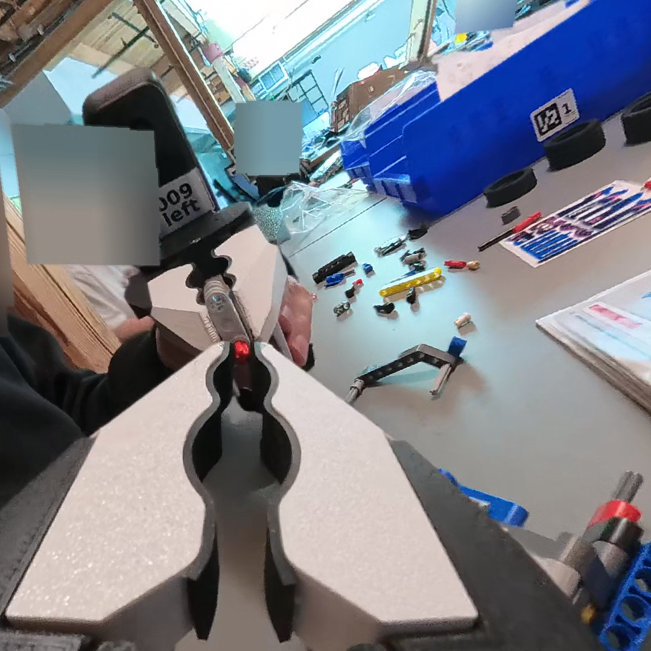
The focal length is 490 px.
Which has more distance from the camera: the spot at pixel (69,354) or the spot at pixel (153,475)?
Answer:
the spot at pixel (69,354)
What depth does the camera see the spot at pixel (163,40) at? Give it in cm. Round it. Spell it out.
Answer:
four hundred eighty-seven centimetres
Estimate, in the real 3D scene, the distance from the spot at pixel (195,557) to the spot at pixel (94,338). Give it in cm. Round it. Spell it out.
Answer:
ninety-nine centimetres
